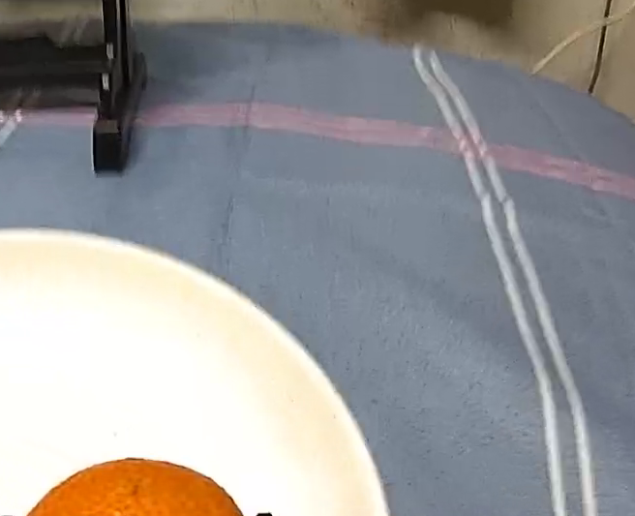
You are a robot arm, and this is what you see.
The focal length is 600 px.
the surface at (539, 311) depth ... 26.1 centimetres.
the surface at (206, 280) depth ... 20.4 centimetres.
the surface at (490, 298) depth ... 26.2 centimetres.
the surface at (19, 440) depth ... 17.1 centimetres.
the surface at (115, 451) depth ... 17.4 centimetres.
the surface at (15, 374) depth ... 18.8 centimetres.
